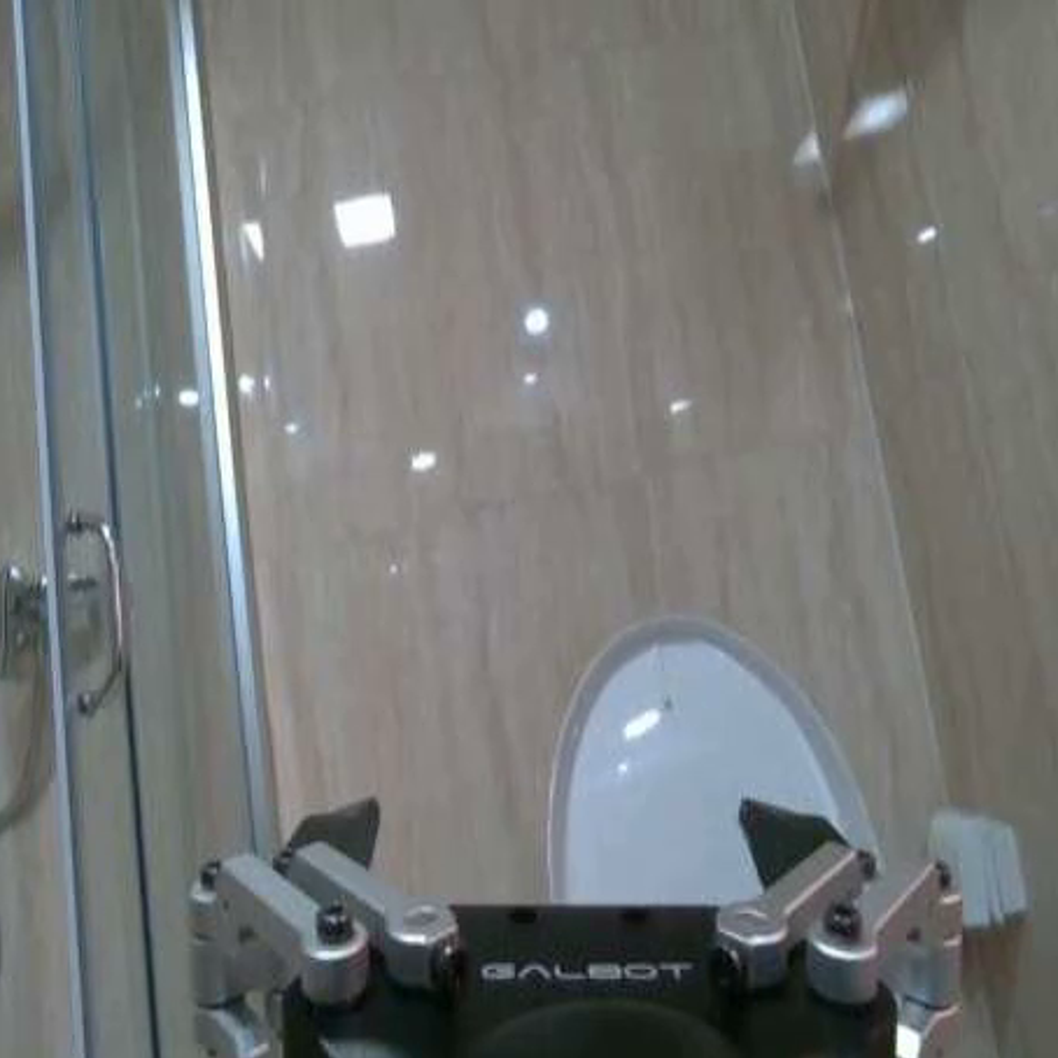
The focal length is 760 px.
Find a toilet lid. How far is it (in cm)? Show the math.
Position in the image: (683, 723)
Opposite edges: (558, 760), (844, 760)
Size in pixels = 844 − 558 = 286 px
Physical size ≈ 34.8 cm
Distance = focal length × physical size ÷ size in pixels = 760 × 34.8 ÷ 286 = 92.5 cm
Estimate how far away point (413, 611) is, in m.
1.225
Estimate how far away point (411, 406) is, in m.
1.275
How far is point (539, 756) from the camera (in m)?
1.194
